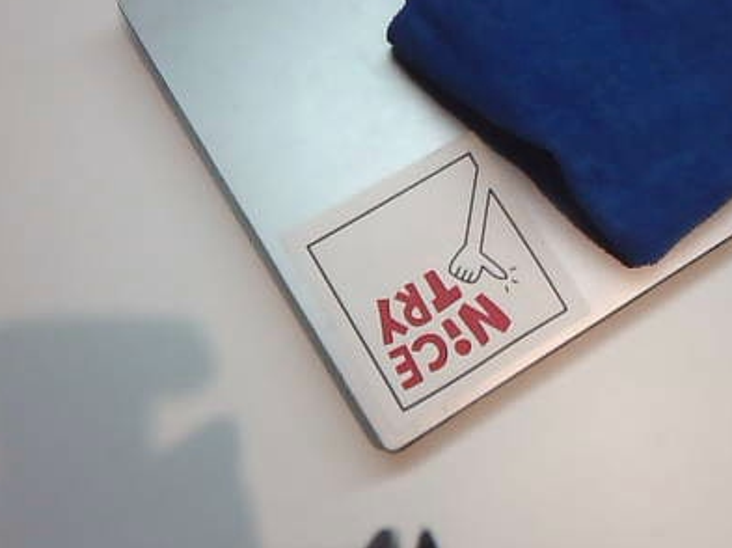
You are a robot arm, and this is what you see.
Width across the sticker, please.
8.5cm, roughly.
At what distance from the camera does the blue rag appear?
Estimated at 34.4cm.
